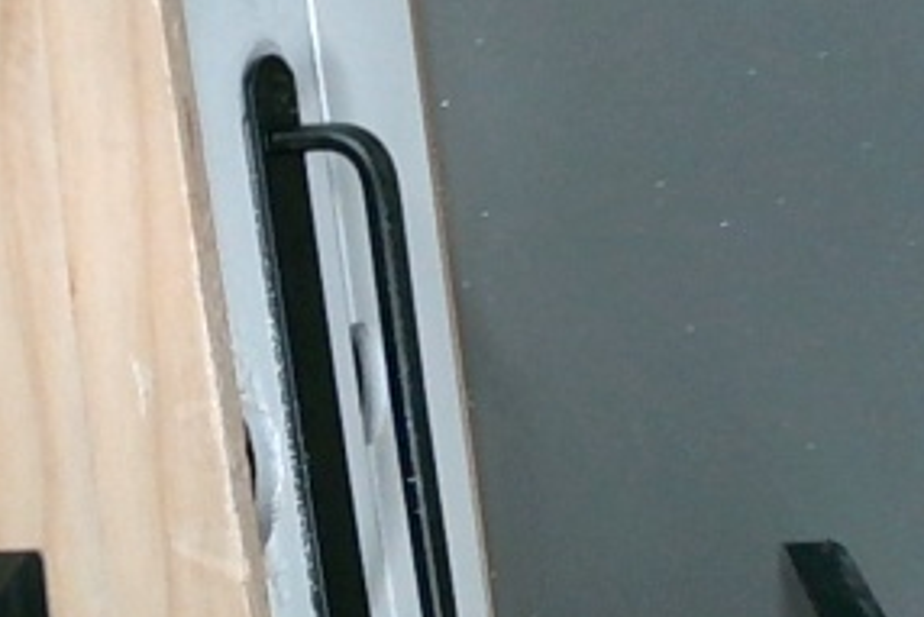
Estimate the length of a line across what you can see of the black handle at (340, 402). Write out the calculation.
Actual size: about 3.8 cm
Edge pixels: (288, 410), (425, 391)
Size in the image = sqrt((425 - 288)^2 + (410 - 391)^2) = 138 px
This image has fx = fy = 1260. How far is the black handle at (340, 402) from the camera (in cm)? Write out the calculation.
Depth = focal length * actual size / size in the image = 1260 * 3.8 / 138 = 34.7 cm
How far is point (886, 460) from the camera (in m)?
0.481
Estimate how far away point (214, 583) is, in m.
0.308
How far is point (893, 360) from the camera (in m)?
0.475
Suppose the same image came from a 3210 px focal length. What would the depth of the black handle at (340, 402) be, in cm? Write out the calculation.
Depth = focal length * actual size / size in the image = 3210 * 3.8 / 138 = 88.4 cm
